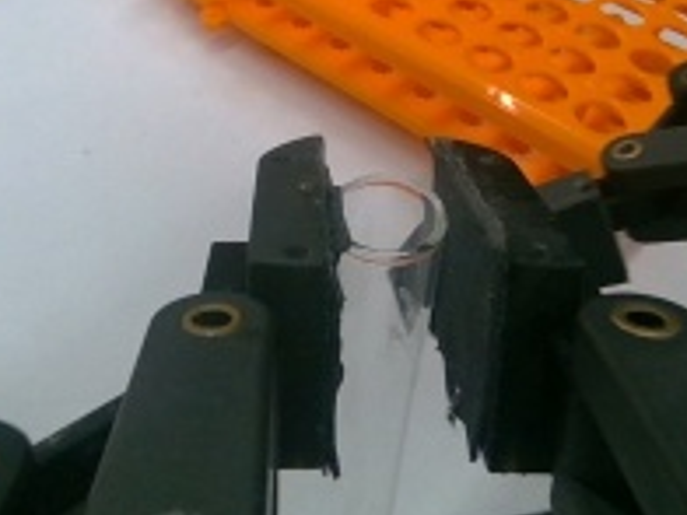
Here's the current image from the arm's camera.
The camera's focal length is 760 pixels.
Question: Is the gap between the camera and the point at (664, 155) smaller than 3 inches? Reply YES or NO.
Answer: NO.

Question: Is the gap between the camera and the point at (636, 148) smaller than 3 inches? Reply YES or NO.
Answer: NO.

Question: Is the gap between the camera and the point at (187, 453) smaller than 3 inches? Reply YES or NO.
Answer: YES.

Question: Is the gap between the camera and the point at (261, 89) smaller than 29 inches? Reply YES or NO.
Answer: YES.

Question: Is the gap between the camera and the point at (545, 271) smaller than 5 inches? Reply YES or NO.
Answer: YES.

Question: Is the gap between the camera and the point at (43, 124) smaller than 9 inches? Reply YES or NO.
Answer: NO.

